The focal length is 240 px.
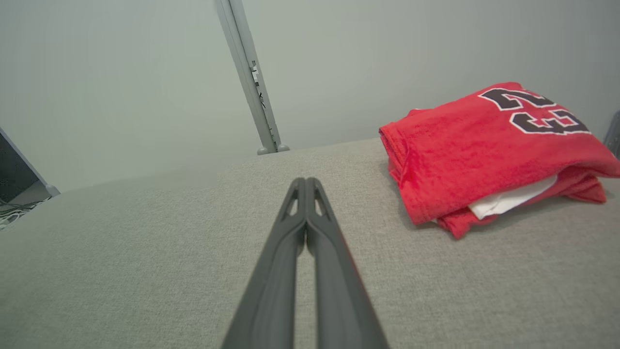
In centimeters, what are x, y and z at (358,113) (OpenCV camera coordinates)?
(14.9, -17.8, 71.0)

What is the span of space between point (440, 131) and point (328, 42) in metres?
0.469

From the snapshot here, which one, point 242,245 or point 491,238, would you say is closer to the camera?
point 491,238

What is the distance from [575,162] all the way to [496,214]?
0.082 metres

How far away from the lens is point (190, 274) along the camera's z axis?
0.782 ft

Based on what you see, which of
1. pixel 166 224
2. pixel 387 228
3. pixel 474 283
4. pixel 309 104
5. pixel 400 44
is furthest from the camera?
pixel 309 104

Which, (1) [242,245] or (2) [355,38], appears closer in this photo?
(1) [242,245]

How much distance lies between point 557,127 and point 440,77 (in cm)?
46.2

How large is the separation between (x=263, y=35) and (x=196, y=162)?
487 millimetres

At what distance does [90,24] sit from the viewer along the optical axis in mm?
636

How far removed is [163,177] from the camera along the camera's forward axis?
48.3cm

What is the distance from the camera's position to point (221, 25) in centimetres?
61.7

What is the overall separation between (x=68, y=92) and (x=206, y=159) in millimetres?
496

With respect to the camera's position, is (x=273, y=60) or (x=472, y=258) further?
(x=273, y=60)

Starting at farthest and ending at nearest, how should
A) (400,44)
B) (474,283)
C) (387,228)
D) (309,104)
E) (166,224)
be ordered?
(309,104) > (400,44) > (166,224) > (387,228) > (474,283)

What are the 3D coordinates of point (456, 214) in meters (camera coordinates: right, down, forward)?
(0.134, 0.038, 0.214)

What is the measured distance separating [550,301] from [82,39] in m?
1.085

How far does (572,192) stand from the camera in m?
0.217

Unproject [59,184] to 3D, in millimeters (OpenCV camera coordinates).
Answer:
(-1081, 51, 990)

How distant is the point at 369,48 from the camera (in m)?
0.614

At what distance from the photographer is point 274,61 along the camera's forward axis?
653 millimetres

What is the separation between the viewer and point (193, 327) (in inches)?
7.65

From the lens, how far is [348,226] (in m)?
0.250
